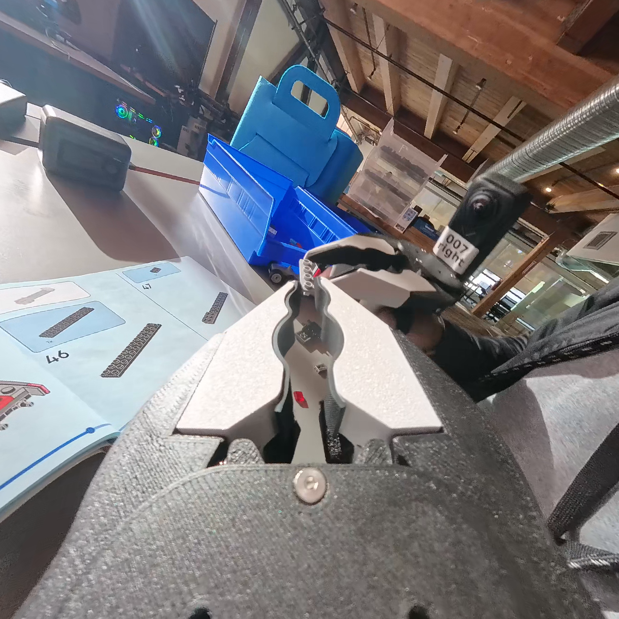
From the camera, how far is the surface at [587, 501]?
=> 0.159 meters
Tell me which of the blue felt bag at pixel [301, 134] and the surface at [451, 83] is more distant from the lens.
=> the surface at [451, 83]
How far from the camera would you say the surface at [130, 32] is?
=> 2.969 meters
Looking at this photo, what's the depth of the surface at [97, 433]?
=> 0.110 meters
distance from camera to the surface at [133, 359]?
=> 0.171 meters
